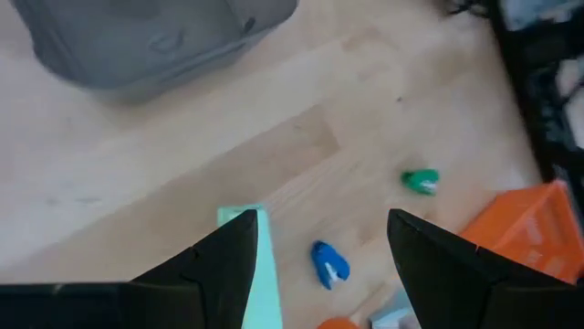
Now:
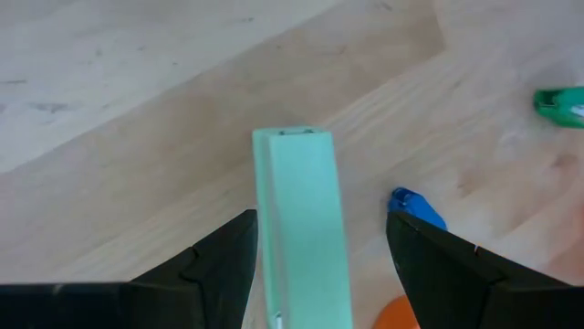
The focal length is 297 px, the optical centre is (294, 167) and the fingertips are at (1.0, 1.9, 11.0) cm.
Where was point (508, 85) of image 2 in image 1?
[384, 169]
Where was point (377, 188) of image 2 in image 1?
[302, 241]
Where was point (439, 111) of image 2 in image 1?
[340, 188]
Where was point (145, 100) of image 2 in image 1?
[146, 192]
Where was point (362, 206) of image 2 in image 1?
[291, 255]
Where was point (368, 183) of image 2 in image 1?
[295, 238]
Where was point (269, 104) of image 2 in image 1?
[227, 191]
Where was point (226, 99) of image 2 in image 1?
[199, 190]
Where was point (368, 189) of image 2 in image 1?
[295, 243]
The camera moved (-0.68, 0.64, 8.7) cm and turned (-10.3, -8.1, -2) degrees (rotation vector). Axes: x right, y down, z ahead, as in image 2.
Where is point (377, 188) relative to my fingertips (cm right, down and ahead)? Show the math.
Same point in image 1: (302, 241)
Lens distortion: small
With the camera's turn undone = (302, 241) rotated by (10.3, 8.1, 2) degrees = (342, 188)
Shift in x = 342 − 377 = -35 px
Pixels from centre = 342 − 294 = 48 px
Depth = (focal length × move right − pixels from centre × move ahead) ÷ shift = (297 × (-0.68) − 48 × 8.7) ÷ (-35) = (-201.96 − 417.6) ÷ (-35) = -619.56 ÷ (-35) = 17.7 cm
Right of the camera = (x − centre x) × depth ÷ focal length = (377 − 294) × 17.7 ÷ 297 = 4.9 cm
Down from the camera = (y − centre y) × depth ÷ focal length = (188 − 167) × 17.7 ÷ 297 = 1.3 cm
From the fingertips = (right, down, depth) − fingertips = (4.9, 1.3, 17.7) − (1.0, 1.9, 11.0) = (3.9, -0.6, 6.7) cm
Between the fingers? no
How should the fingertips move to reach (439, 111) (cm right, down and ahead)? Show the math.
Same point in image 1: (340, 188)
Lens distortion: small
With the camera's turn undone = (340, 188) rotated by (10.3, 8.1, 2) degrees = (385, 137)
Shift in x = 385 − 439 = -54 px
Pixels from centre = 385 − 294 = 91 px
Depth = (focal length × move right − pixels from centre × move ahead) ÷ shift = (297 × (-0.68) − 91 × 8.7) ÷ (-54) = (-201.96 − 791.7) ÷ (-54) = -993.66 ÷ (-54) = 18.4 cm
Right of the camera = (x − centre x) × depth ÷ focal length = (439 − 294) × 18.4 ÷ 297 = 9.0 cm
Down from the camera = (y − centre y) × depth ÷ focal length = (111 − 167) × 18.4 ÷ 297 = -3.5 cm
From the fingertips = (right, down, depth) − fingertips = (9.0, -3.5, 18.4) − (1.0, 1.9, 11.0) = (8.0, -5.4, 7.4) cm
Between the fingers? no
